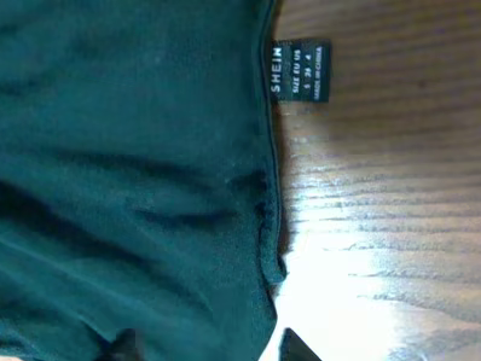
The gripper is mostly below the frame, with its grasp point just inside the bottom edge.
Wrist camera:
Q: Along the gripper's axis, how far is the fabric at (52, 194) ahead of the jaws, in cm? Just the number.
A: 9.7
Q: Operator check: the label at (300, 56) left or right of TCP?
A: right
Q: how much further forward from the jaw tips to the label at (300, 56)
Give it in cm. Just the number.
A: 7.7
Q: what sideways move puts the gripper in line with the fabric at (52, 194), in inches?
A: left: 2.9
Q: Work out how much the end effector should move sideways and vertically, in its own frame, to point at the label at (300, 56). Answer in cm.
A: right: 3.2, up: 6.5
